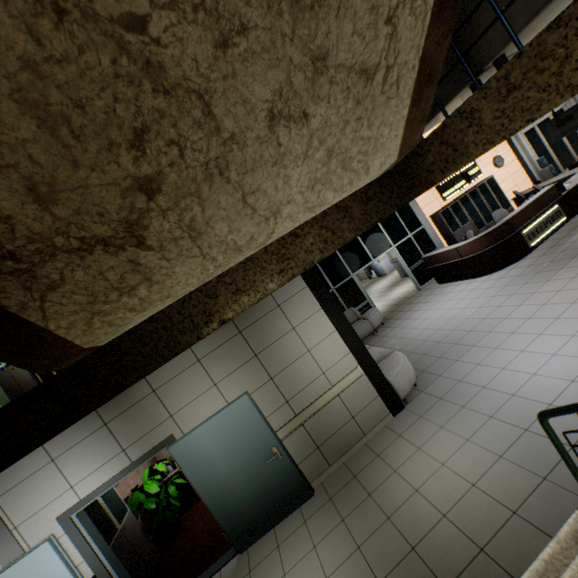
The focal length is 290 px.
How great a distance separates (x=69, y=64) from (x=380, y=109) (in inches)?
56.2

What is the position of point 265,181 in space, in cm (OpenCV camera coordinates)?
(-12, -54, 147)

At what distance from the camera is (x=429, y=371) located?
19.8 feet

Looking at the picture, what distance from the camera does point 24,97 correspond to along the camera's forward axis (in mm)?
783

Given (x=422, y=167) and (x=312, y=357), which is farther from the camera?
(x=312, y=357)

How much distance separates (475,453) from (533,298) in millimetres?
4203

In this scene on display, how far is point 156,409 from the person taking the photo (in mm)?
4602

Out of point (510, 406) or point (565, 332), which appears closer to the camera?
point (510, 406)

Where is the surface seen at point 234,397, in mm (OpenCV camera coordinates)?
(-919, 1830, 4859)

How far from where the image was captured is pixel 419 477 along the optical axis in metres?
3.93

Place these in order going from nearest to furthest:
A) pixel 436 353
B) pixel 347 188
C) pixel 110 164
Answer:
pixel 110 164 → pixel 347 188 → pixel 436 353

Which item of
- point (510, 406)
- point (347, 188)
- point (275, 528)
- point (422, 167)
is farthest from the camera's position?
point (275, 528)

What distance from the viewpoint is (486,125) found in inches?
61.2

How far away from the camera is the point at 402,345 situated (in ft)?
26.0

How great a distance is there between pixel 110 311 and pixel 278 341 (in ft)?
12.5

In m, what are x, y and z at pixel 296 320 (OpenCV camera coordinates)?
(0.14, 0.56, 5.22)

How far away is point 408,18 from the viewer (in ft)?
4.32

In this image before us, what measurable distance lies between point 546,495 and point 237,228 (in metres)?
3.95

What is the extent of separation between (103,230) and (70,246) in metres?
0.13

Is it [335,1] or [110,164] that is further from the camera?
[335,1]

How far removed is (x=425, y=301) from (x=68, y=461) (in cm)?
1003

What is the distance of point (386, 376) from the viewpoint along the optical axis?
5.62 m

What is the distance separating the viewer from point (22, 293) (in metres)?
1.13
